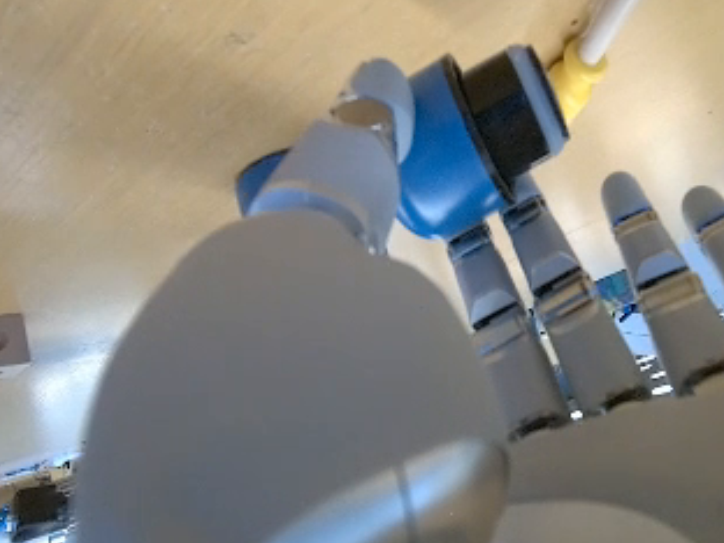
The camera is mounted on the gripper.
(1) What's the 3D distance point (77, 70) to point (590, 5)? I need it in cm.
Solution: 19.6 cm.
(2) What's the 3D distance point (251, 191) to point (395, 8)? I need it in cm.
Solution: 12.3 cm.
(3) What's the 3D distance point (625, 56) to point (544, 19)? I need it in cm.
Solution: 8.2 cm.
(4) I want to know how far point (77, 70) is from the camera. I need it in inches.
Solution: 7.7 in.
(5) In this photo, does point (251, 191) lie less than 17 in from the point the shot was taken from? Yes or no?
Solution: Yes.
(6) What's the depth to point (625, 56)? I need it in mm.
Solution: 262 mm.
